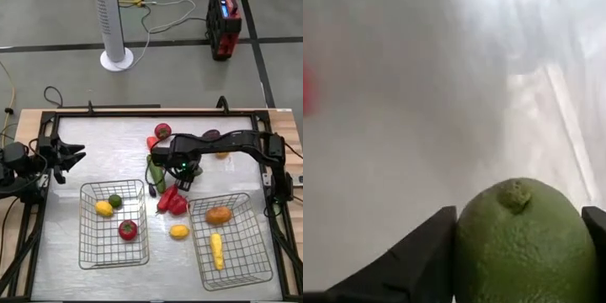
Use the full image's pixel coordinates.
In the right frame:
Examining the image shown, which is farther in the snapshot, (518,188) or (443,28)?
(443,28)

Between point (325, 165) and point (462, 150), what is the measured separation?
6.2 cm

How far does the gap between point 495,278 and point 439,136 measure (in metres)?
0.090

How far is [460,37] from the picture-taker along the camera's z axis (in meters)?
0.139

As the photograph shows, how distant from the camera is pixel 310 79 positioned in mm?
139

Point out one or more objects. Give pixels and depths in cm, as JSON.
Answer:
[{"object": "green lime", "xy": [523, 263], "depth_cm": 7.7}]

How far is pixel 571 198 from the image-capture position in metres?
0.188

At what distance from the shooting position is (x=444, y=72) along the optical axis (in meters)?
0.145

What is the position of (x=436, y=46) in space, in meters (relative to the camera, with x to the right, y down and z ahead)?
(-0.007, -0.042, 0.139)

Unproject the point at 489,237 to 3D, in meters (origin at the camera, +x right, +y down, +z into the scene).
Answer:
(0.009, 0.021, 0.082)

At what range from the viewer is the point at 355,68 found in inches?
5.48

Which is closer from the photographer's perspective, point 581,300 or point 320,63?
point 581,300

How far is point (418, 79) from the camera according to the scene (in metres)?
0.145

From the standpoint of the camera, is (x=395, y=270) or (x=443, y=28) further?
(x=443, y=28)

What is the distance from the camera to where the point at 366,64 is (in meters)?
0.139

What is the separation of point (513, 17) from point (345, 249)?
141mm

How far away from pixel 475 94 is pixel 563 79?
0.041 m

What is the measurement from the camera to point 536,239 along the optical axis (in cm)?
7.9
